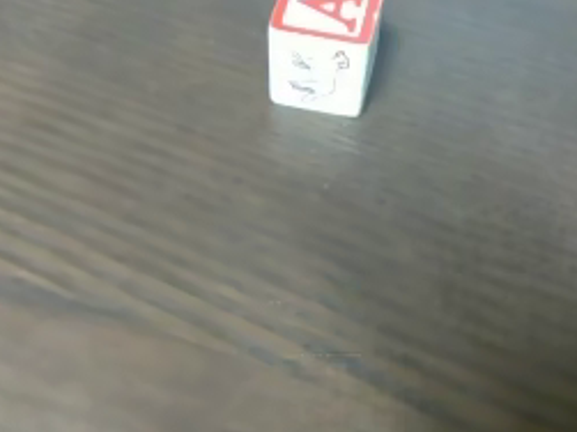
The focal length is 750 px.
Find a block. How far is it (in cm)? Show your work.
Location: (329, 1)
Endpoints: (270, 32), (375, 48)
Apparent size = √((375 − 270)² + (48 − 32)²) = 106 px
Real size ≈ 3.1 cm
Depth = focal length × real size ÷ apparent size = 750 × 3.1 ÷ 106 = 21.9 cm
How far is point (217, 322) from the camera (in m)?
0.207
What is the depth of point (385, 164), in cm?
23.2
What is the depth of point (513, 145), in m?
0.236
